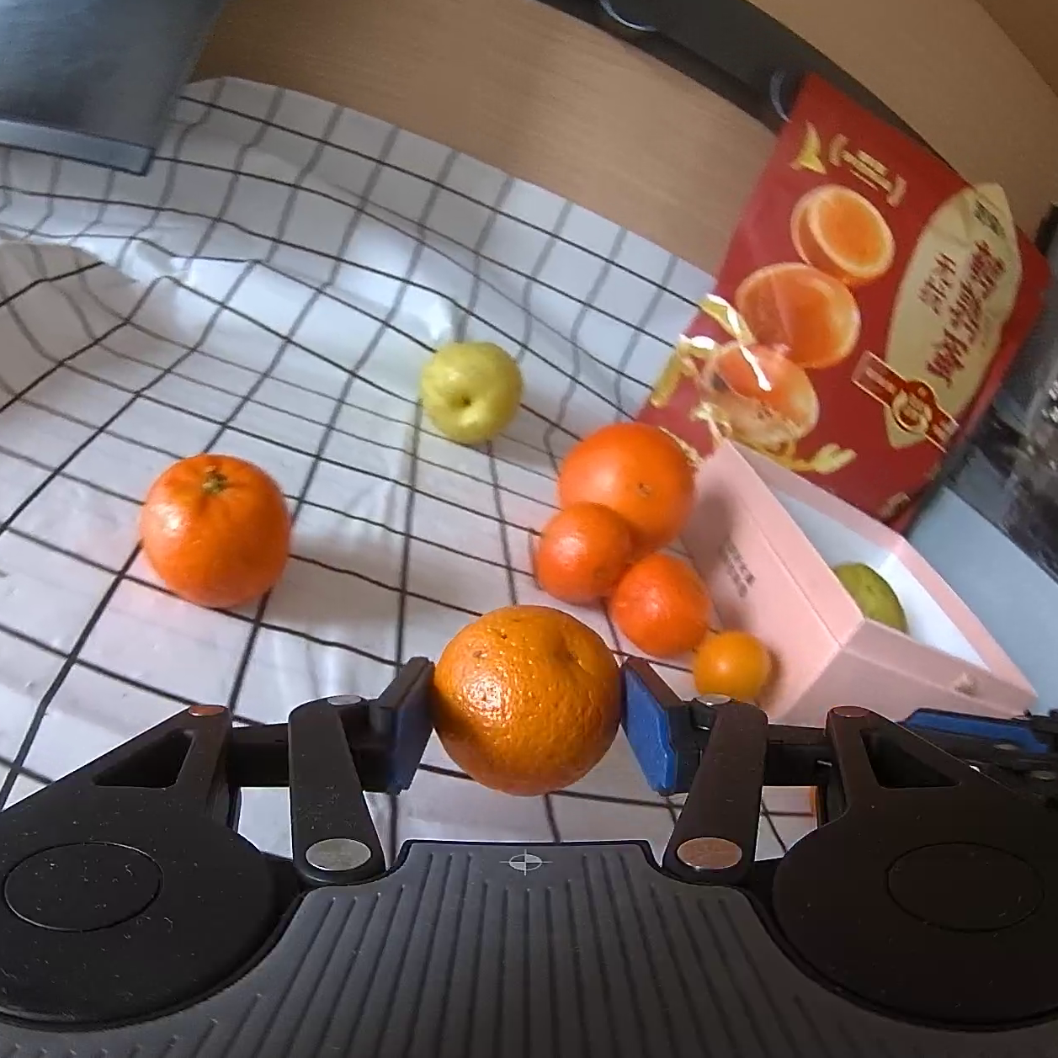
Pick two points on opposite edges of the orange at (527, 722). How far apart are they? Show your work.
Real size ≈ 4.2 cm
Edge pixels: (527, 605), (527, 794)
Size in the image = 794 − 605 = 189 px
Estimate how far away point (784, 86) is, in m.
0.365
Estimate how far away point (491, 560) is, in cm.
27.7
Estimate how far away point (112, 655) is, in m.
0.143
